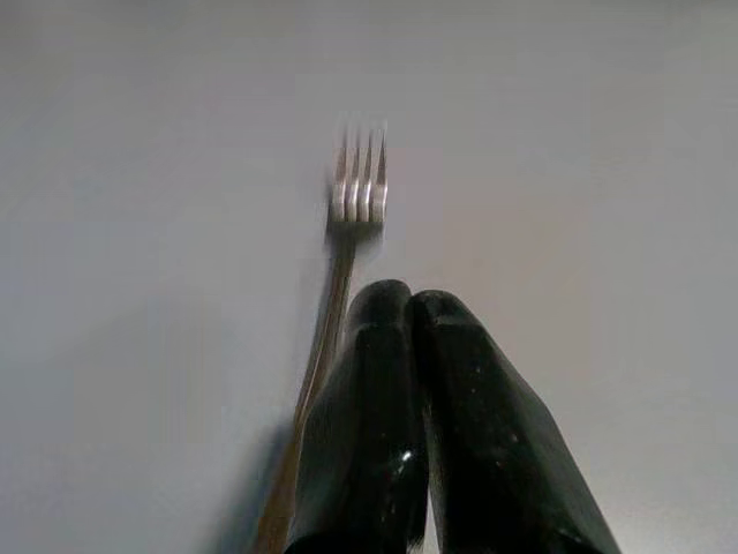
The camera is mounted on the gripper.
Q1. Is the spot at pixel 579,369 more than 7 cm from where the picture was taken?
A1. Yes

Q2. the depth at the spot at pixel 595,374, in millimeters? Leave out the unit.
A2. 142

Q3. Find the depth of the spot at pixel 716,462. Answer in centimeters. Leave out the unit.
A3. 12.3

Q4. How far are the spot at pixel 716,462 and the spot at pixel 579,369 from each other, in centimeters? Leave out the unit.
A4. 3.9

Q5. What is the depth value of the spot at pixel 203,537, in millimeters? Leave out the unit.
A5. 110

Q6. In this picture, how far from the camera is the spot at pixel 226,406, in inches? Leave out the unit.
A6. 5.3

